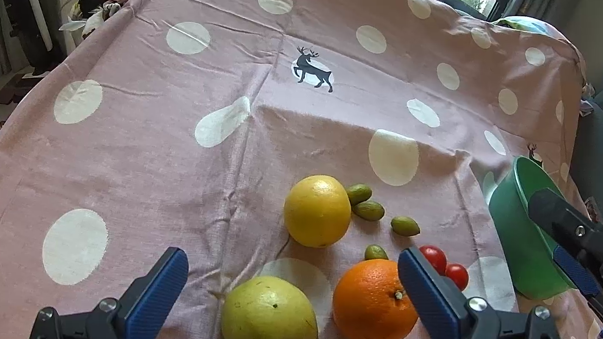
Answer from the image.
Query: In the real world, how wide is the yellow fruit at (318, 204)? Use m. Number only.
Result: 0.049
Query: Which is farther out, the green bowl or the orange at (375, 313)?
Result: green bowl
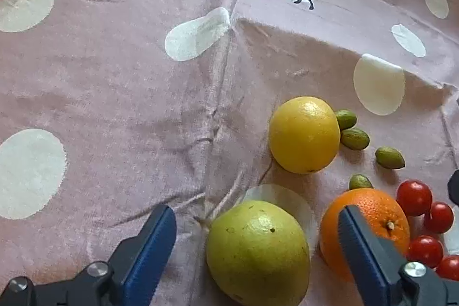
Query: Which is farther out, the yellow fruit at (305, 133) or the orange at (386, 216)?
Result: yellow fruit
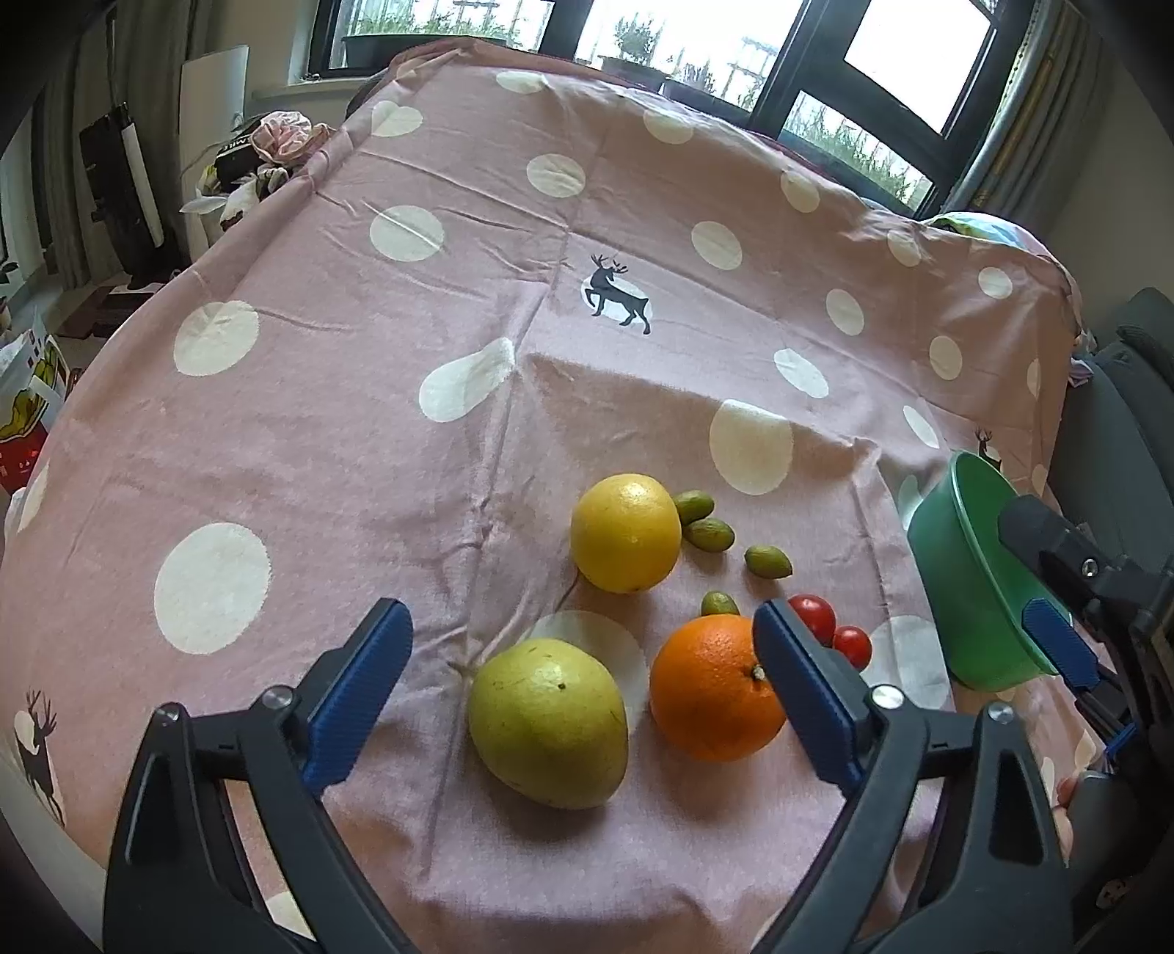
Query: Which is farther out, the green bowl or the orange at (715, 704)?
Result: green bowl
